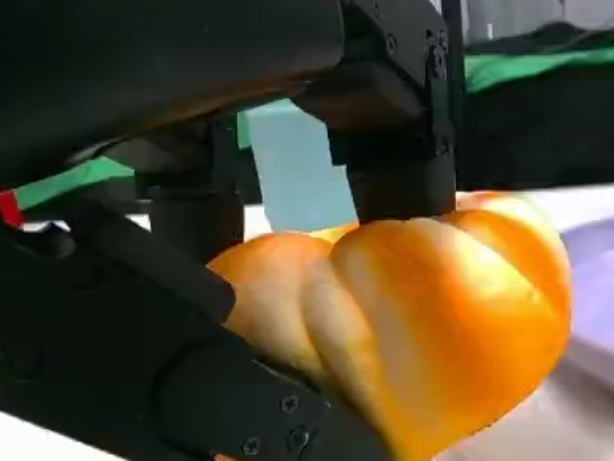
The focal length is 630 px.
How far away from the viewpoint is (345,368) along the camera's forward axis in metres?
0.115

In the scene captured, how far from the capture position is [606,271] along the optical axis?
27.7cm

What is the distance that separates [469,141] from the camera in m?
0.829

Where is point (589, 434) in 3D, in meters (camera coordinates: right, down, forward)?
(0.085, 0.062, 0.180)

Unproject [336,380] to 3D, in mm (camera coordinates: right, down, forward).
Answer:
(6, 28, 116)

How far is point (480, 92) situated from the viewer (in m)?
0.817

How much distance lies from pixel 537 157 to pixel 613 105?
0.110 m

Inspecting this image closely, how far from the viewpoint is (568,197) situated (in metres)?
0.477

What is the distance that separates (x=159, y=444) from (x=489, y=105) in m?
0.794

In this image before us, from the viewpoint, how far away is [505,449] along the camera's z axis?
18.1 centimetres

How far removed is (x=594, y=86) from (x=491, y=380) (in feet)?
2.418

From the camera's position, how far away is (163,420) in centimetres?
9.1

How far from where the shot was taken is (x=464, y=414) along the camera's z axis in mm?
118

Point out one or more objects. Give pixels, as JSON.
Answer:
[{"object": "round orange-and-white striped bread bun", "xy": [393, 322]}]
